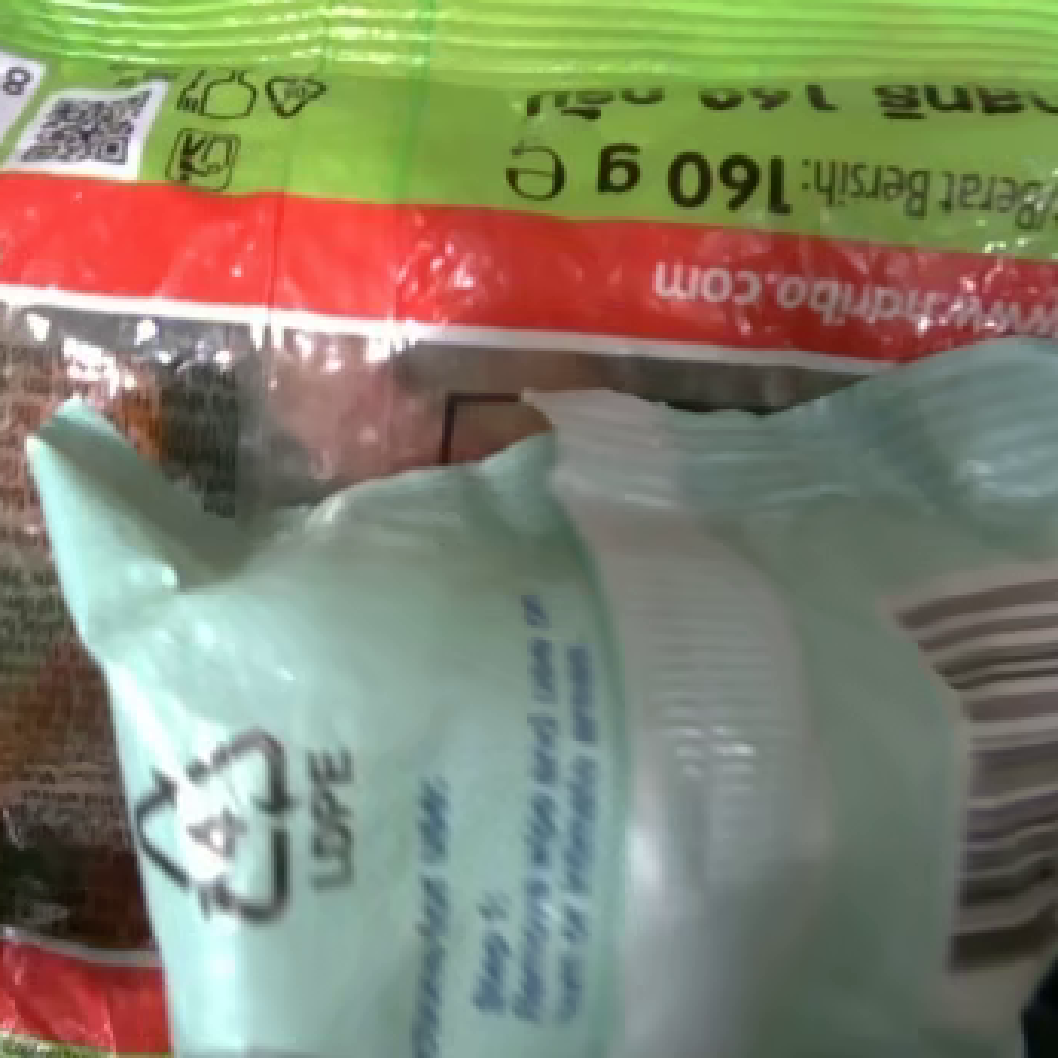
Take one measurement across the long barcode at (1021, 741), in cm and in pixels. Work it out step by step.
True span ~ 2.5 cm
Edge pixels: (994, 570), (1055, 946)
Span in the image = sqrt((1055 - 994)**2 + (946 - 570)**2) = 381 px
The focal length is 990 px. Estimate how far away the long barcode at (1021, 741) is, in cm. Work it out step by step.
Depth = focal length * true span / span in the image = 990 * 2.5 / 381 = 6.5 cm
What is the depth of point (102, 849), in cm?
9.1
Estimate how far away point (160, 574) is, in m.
0.064
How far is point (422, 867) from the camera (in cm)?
5.7
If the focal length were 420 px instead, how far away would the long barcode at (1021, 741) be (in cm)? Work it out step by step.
Depth = focal length * true span / span in the image = 420 * 2.5 / 381 = 2.8 cm
